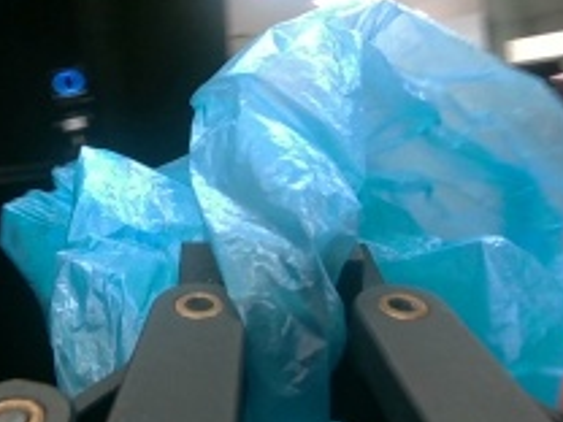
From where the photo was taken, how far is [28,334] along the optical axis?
1.385 metres

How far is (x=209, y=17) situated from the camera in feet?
4.690

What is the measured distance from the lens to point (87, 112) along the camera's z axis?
1492 millimetres

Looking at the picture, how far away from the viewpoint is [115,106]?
153.4 centimetres

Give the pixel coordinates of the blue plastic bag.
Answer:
(377, 177)

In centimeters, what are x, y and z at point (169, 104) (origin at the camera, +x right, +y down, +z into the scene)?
(-29.6, -28.0, 150.5)

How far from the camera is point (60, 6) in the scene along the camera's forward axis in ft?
4.871

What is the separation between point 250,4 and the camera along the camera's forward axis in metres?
5.075

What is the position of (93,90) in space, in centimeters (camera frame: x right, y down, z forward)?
(-50.2, -32.1, 151.0)

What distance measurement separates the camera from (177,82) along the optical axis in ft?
4.884

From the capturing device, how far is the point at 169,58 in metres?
1.490
